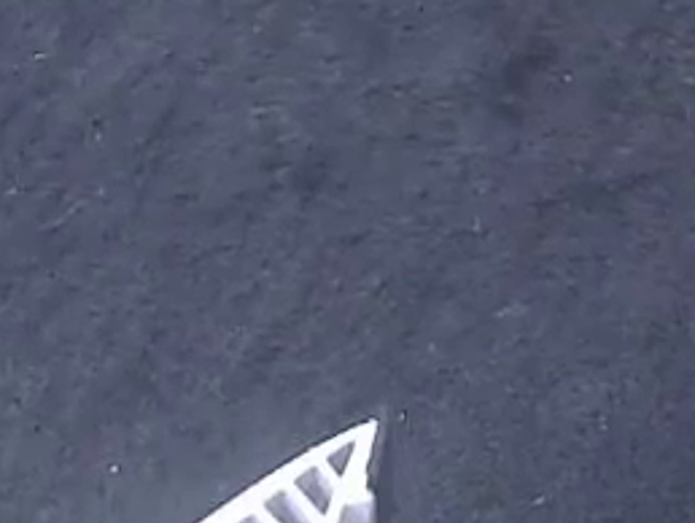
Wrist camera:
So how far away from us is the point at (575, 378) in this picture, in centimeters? Approx. 20.8 centimeters
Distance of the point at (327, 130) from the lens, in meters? Approx. 0.225 meters
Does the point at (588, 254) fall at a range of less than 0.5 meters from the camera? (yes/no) Yes
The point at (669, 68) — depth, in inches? Approx. 8.8 inches
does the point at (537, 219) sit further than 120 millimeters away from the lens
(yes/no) Yes
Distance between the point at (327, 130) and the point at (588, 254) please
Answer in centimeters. Approx. 5.2 centimeters
